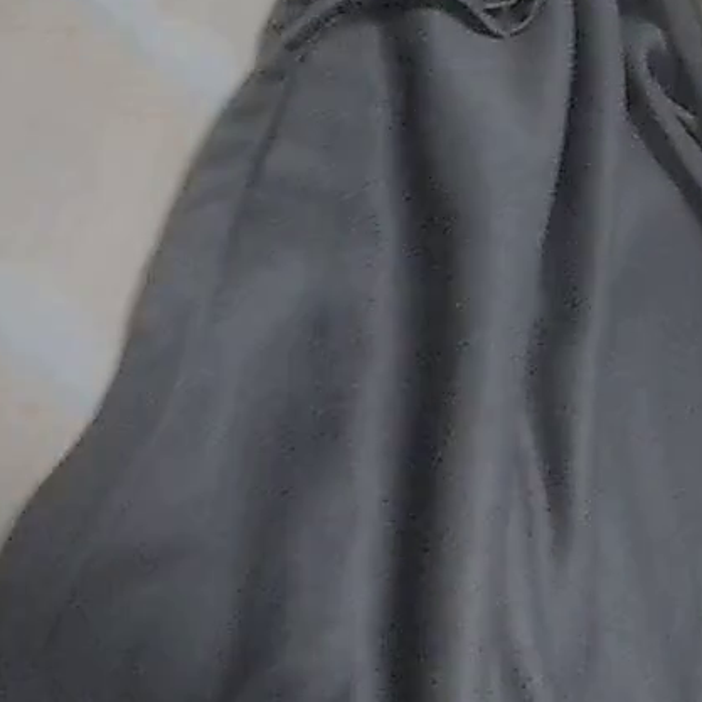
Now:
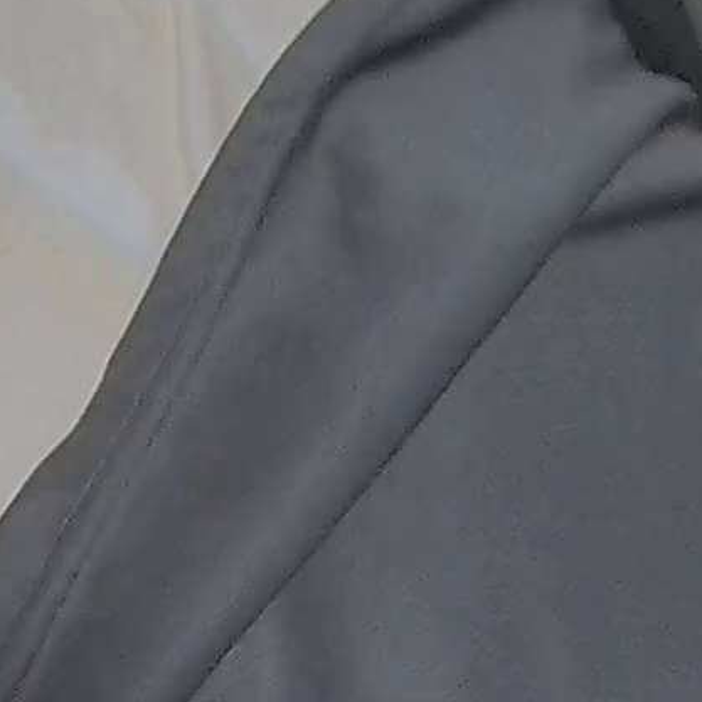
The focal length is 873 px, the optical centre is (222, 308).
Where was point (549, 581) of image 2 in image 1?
[189, 519]
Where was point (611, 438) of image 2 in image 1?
[324, 358]
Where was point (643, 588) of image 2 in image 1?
[325, 535]
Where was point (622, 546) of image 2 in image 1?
[306, 485]
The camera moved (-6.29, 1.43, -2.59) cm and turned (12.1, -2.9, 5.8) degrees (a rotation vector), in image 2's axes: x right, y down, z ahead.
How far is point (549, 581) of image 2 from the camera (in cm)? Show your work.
In image 1: (189, 519)
Lens distortion: too large to triangulate
Depth by eye ~ 17.6 cm
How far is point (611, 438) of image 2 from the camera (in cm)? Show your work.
In image 1: (324, 358)
Lens distortion: too large to triangulate
Depth by eye ~ 20.6 cm
